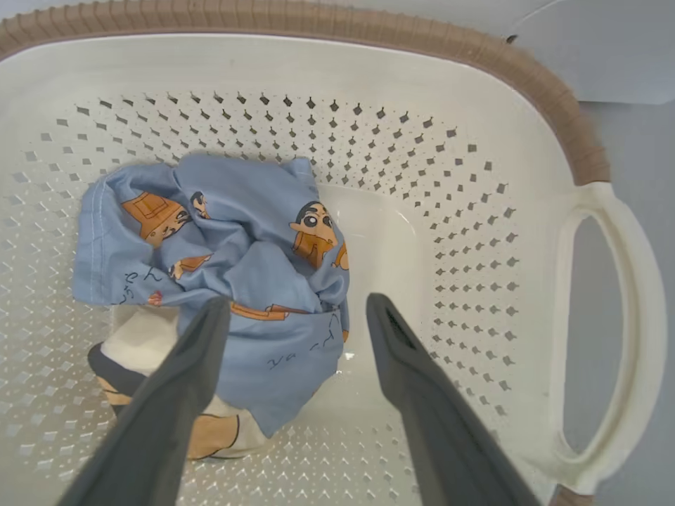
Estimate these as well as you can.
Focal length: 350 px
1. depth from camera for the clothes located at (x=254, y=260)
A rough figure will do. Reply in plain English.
177 mm or so.
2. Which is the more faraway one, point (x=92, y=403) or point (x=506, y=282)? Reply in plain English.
Point (x=92, y=403) is more distant.
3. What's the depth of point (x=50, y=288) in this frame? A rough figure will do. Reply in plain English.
About 190 mm from the camera.
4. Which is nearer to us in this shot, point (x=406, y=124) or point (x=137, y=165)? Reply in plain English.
Going with point (x=406, y=124).
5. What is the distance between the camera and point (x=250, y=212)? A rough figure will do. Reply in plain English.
Maybe 197 mm.
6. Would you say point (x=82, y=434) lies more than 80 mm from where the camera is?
Yes.
